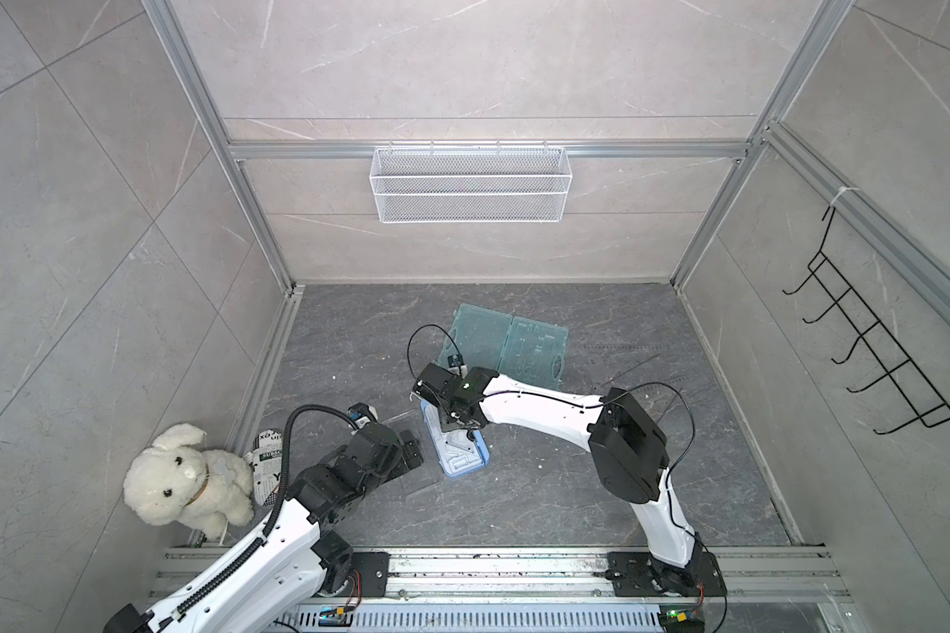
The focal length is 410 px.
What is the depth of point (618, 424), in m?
0.577
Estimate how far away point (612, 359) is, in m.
1.058
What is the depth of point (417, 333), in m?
0.746
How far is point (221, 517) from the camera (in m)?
0.794
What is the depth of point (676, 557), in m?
0.616
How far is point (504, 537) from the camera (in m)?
0.797
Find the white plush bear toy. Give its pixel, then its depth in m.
(216, 491), 0.762 m
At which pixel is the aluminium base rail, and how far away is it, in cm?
(415, 575), 76.5 cm
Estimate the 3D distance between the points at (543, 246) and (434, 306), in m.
0.356
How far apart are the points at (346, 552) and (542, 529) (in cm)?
37.3
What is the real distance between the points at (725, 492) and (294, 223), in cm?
120.6
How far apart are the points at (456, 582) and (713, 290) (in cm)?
97.5
